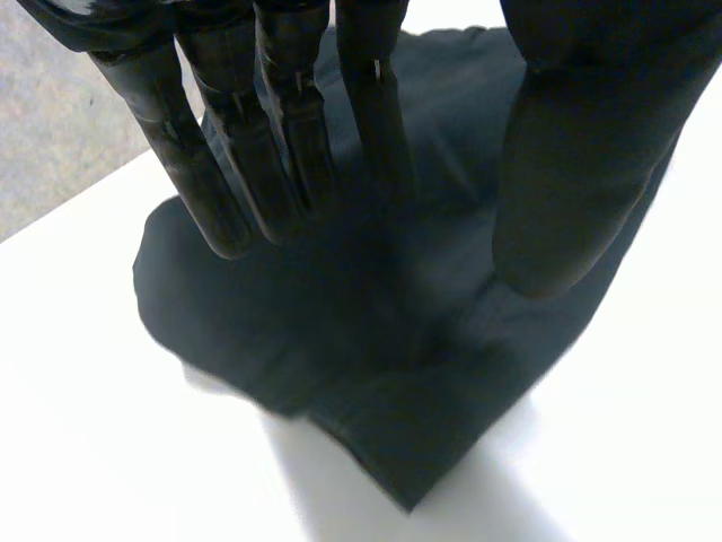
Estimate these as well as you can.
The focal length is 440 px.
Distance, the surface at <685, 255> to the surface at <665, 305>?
Looks like 5.9 centimetres.

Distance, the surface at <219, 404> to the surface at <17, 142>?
Looks like 54.8 centimetres.

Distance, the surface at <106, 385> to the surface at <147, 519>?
Looks like 14.6 centimetres.

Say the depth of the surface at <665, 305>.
Close to 36.3 centimetres.

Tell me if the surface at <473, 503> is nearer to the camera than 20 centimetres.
no

